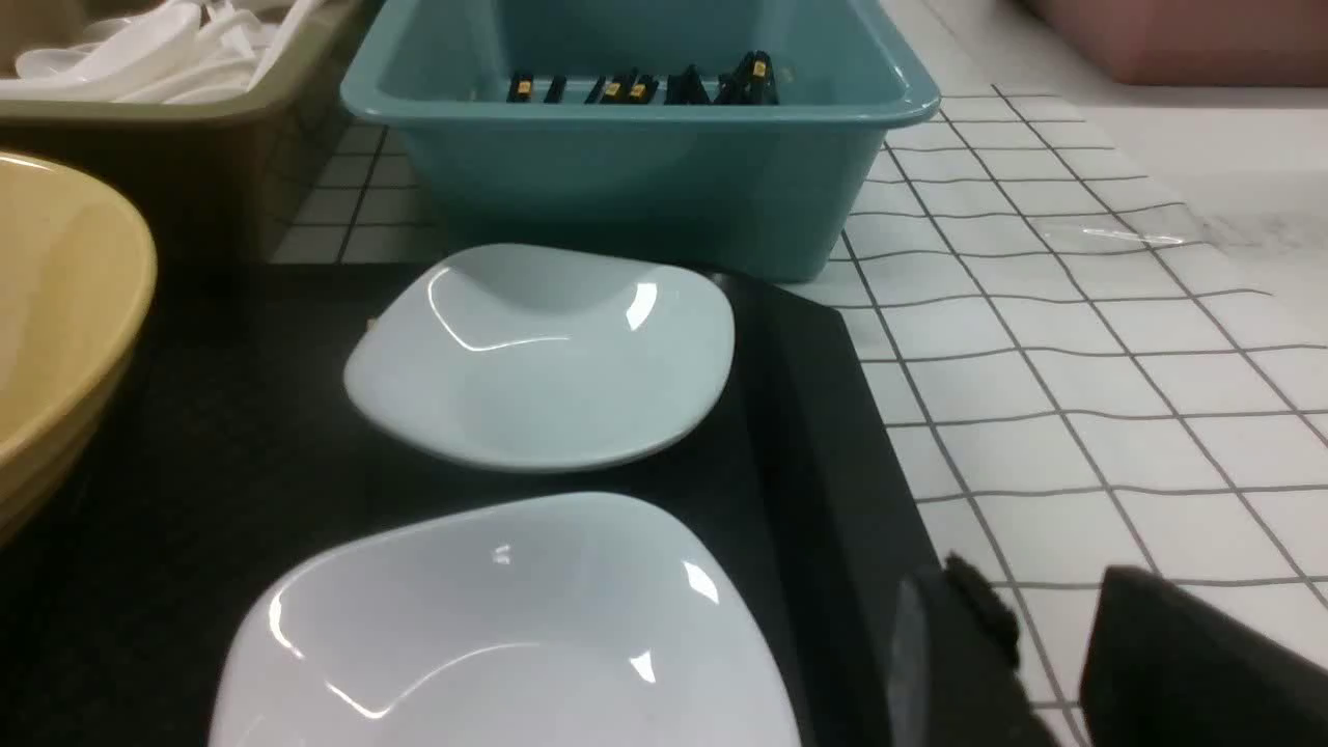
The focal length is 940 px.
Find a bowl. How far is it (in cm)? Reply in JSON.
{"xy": [532, 620], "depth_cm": 26.1}
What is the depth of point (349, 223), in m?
0.439
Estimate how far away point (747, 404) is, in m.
0.343
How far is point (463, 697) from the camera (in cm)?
24.6
